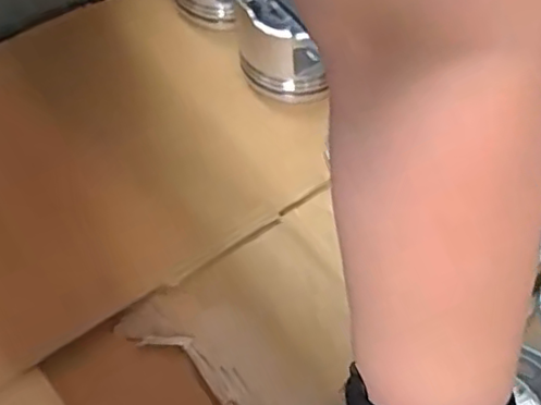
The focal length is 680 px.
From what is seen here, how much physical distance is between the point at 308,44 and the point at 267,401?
30.0cm

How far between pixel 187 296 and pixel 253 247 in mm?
67

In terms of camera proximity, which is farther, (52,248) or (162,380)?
(52,248)

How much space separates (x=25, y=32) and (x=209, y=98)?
0.197 m

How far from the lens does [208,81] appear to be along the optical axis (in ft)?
2.234

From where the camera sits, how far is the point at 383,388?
0.890 feet

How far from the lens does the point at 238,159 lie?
24.63 inches

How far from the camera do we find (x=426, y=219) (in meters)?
0.234

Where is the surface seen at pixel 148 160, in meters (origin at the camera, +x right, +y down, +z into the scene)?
(-0.108, -0.036, 0.644)

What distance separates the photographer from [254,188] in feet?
1.965

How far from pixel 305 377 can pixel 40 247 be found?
0.246 metres

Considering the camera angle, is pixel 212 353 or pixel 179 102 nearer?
pixel 212 353

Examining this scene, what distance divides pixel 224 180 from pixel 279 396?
8.20 inches

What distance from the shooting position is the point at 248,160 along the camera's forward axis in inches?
24.49

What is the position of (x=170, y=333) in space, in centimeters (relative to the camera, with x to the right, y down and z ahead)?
(-7.5, 10.0, 51.9)

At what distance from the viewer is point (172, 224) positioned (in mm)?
593

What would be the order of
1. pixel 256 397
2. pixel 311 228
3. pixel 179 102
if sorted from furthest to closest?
pixel 179 102 > pixel 311 228 > pixel 256 397

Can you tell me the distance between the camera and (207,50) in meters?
0.697

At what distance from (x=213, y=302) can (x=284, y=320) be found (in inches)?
2.24

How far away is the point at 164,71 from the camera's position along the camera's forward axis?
0.696 m

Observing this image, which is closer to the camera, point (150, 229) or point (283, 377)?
point (283, 377)

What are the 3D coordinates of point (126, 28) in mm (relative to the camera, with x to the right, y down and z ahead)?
(-139, -168, 723)

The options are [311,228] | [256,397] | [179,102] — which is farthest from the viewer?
[179,102]
